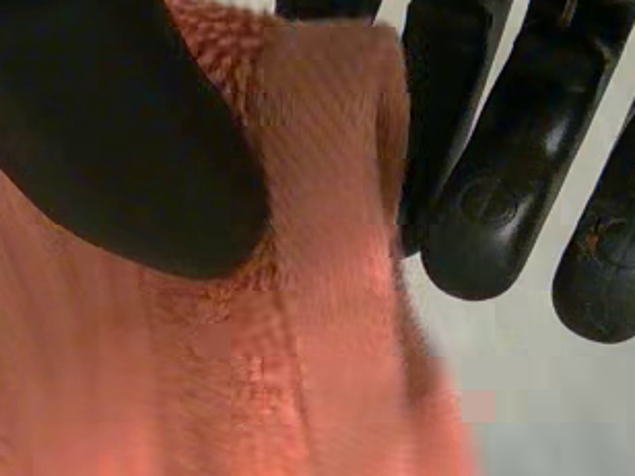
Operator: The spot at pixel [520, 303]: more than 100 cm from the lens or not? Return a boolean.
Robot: False
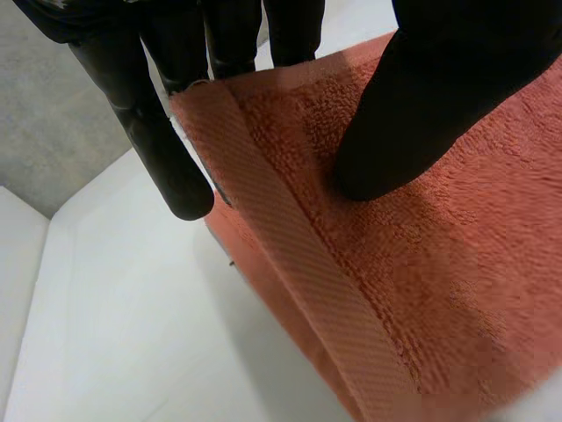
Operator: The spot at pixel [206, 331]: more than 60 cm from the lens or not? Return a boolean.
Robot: False
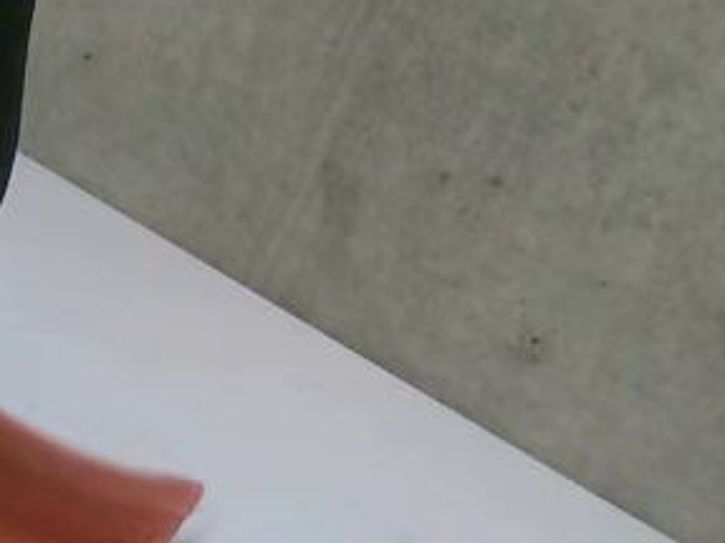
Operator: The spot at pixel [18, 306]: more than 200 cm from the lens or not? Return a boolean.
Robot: False
